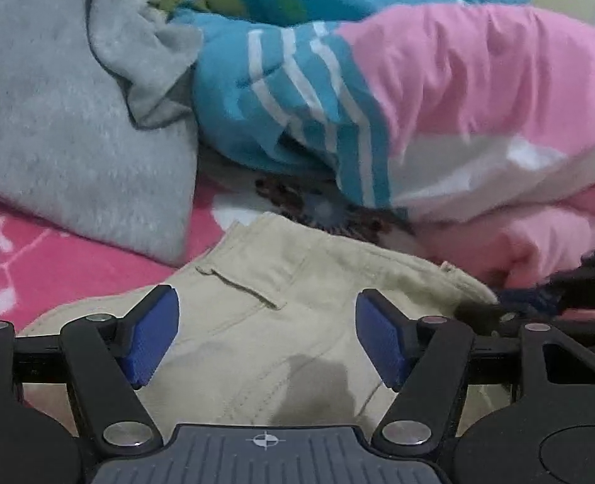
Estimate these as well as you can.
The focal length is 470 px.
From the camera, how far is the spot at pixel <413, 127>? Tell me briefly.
The depth of the spot at pixel <413, 127> is 33.9cm.
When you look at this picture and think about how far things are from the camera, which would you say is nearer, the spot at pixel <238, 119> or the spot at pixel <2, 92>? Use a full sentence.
Looking at the spot at pixel <238, 119> and the spot at pixel <2, 92>, what sits nearer the lens is the spot at pixel <2, 92>.
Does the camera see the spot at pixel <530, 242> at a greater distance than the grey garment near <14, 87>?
yes
